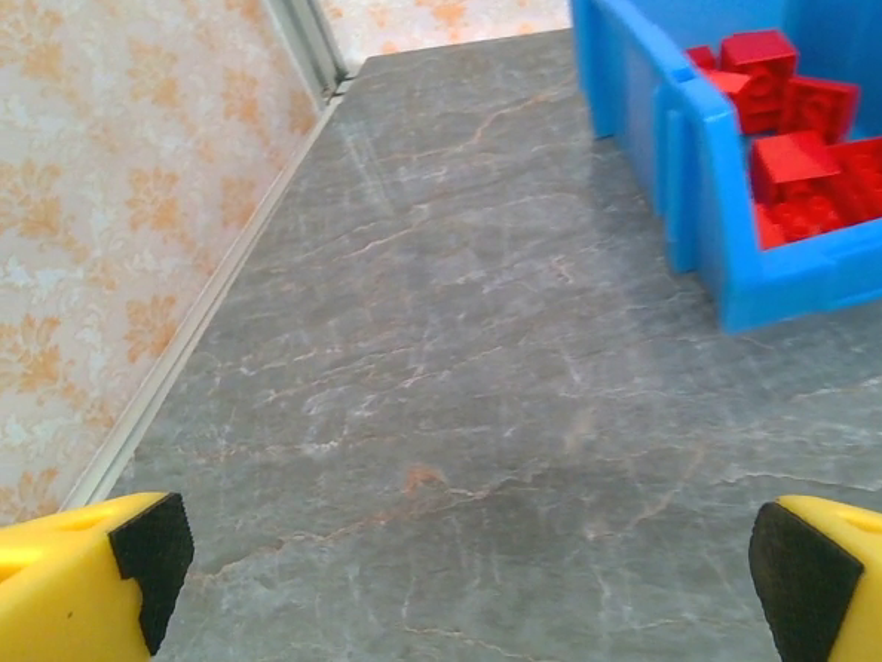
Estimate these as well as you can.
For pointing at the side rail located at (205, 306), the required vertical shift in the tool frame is down.
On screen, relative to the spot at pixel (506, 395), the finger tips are lower.
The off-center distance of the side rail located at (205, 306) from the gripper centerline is 18.3 centimeters left.
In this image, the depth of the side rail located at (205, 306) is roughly 39.9 centimeters.
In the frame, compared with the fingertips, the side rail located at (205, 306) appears higher.
